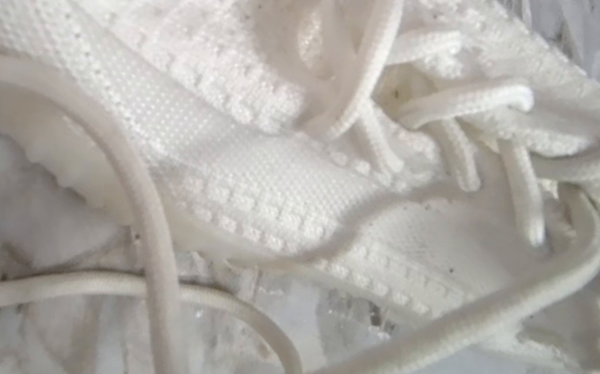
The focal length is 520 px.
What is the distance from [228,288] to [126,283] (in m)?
0.030

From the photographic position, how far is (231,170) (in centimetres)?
8.9

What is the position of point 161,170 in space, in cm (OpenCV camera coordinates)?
(-2.4, -0.3, 8.5)

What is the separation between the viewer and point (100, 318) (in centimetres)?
13.1

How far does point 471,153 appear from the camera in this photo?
10.4 centimetres

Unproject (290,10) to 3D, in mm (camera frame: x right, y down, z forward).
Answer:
(-2, -30, 91)

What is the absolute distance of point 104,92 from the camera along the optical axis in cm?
7.9

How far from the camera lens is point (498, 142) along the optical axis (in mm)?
105

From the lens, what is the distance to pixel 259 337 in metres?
0.161

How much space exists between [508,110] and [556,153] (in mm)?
13

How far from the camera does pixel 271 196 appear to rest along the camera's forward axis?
0.301ft

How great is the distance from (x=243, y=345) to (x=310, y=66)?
0.306ft

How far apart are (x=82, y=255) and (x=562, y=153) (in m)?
0.105

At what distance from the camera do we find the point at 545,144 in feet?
0.342

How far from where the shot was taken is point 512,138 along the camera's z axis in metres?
0.103

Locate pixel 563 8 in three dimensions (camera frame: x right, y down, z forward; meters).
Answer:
(0.089, -0.059, 0.190)

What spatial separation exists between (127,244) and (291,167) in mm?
58
